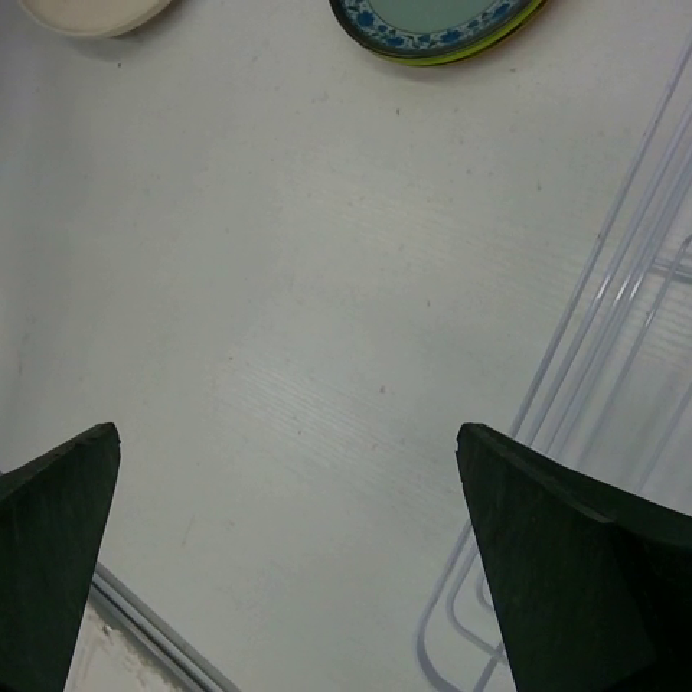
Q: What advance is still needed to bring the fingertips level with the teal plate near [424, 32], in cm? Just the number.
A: 29.3
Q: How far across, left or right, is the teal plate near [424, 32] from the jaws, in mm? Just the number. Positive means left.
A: -86
